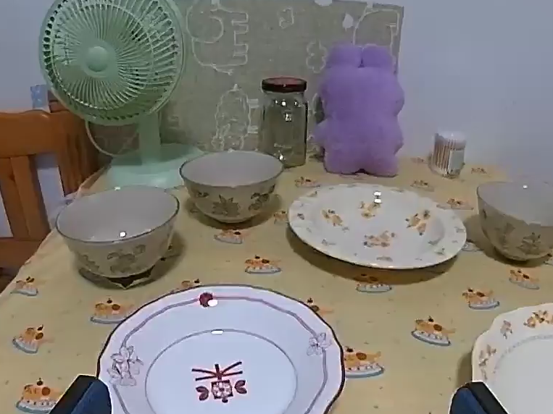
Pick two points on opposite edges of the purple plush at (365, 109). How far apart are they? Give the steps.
Physical size ≈ 12.4 cm
Endpoints: (322, 107), (399, 111)
Size in the image = √((399 - 322)² + (111 - 107)²) = 77 px
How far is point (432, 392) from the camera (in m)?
0.32
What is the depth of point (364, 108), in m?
0.66
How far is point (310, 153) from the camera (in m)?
0.78
